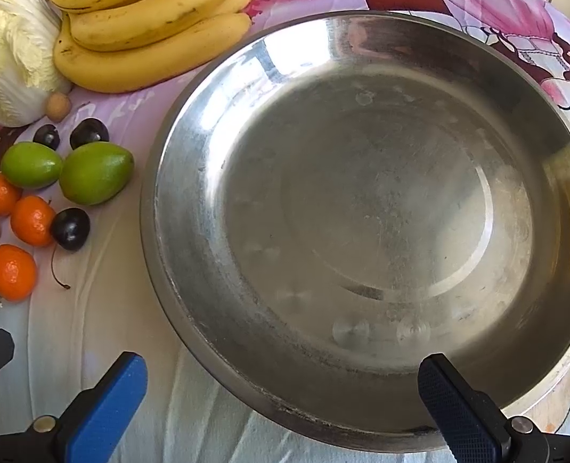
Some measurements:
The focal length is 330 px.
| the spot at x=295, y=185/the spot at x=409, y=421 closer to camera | The spot at x=409, y=421 |
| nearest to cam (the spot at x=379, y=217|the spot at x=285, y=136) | The spot at x=379, y=217 |
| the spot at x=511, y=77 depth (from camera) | 14.8 cm |
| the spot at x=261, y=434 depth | 12.1 cm |
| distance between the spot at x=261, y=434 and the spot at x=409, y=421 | 6.3 cm |
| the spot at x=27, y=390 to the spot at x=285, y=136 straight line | 22.5 cm |
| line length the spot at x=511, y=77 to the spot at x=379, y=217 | 12.7 cm |
